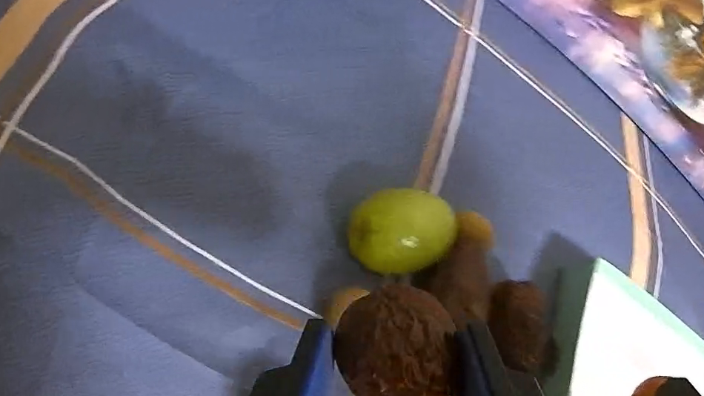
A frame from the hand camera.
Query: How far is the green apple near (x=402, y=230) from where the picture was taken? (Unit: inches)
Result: 7.7
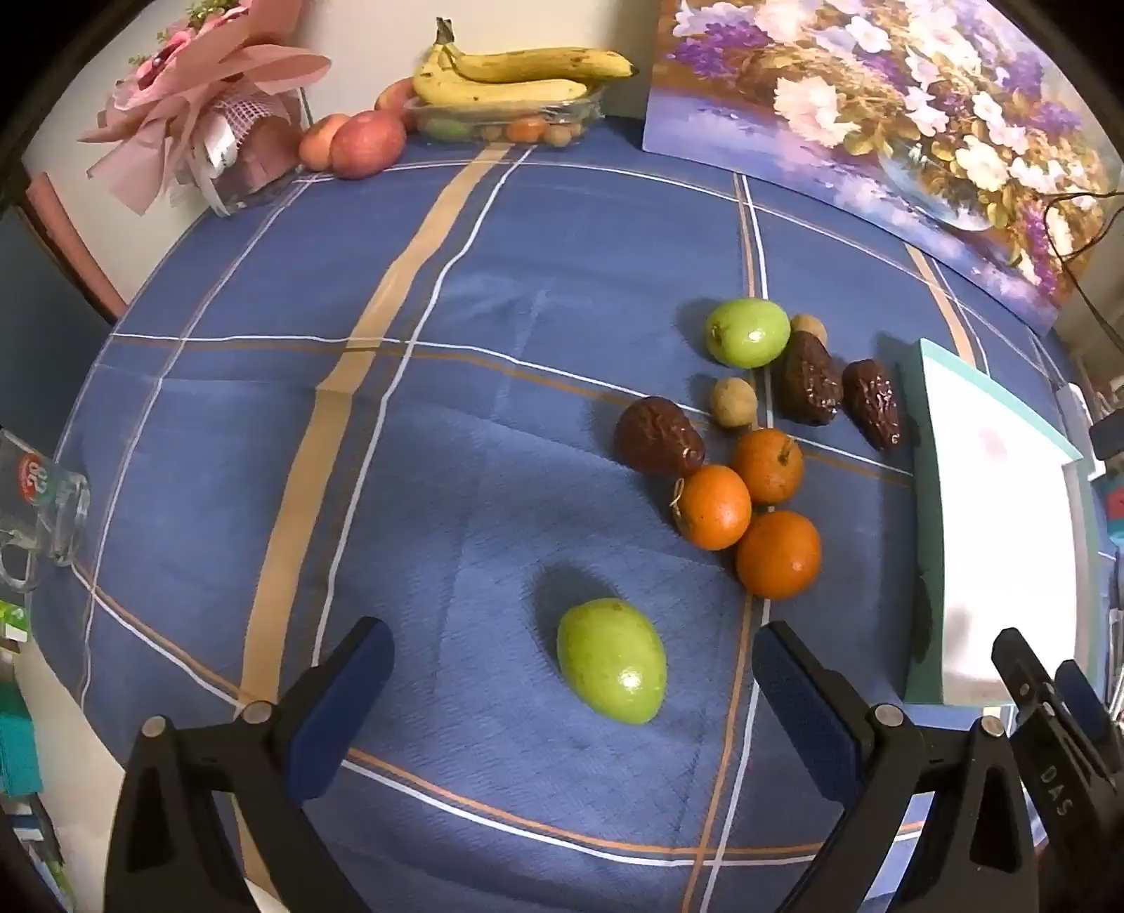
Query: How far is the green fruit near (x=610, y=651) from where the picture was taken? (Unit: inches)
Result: 5.6
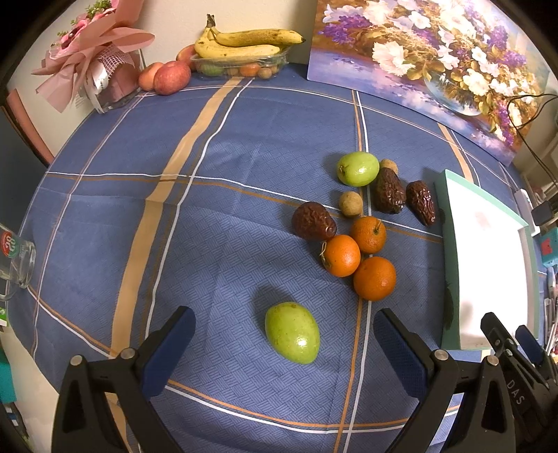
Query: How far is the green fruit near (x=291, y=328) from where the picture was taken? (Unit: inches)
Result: 5.6
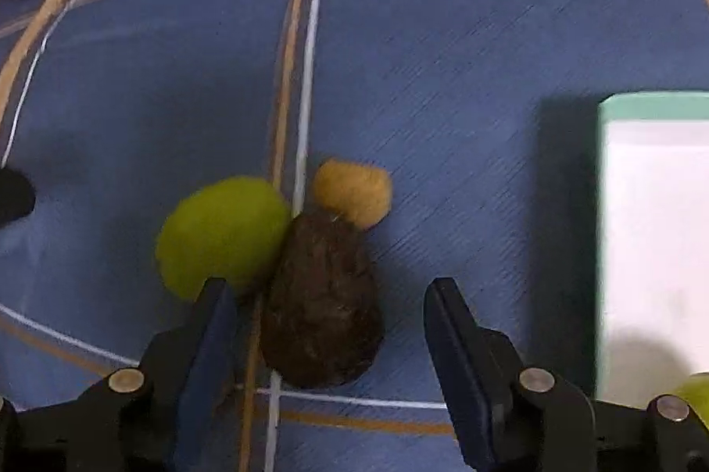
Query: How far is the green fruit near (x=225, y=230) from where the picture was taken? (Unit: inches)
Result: 5.9
